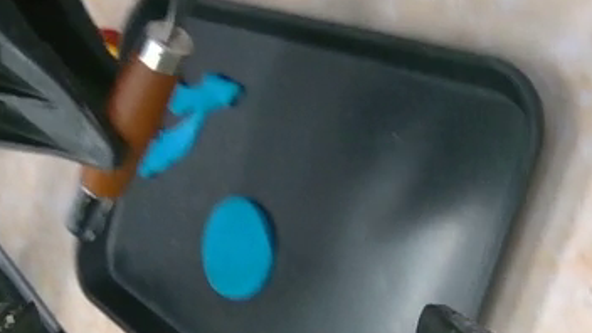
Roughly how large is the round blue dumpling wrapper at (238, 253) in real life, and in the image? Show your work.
True size ≈ 6.6 cm
Edge pixels: (238, 197), (238, 300)
Size in pixels = 300 - 197 = 103 px
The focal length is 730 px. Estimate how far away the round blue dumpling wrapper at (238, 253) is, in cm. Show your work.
Depth = focal length · true size / size in pixels = 730 · 6.6 / 103 = 46.8 cm
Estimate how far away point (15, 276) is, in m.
0.708
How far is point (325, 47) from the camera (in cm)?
42.6
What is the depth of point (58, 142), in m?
0.308
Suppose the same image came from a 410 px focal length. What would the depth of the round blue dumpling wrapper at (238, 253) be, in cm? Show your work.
Depth = focal length · true size / size in pixels = 410 · 6.6 / 103 = 26.3 cm
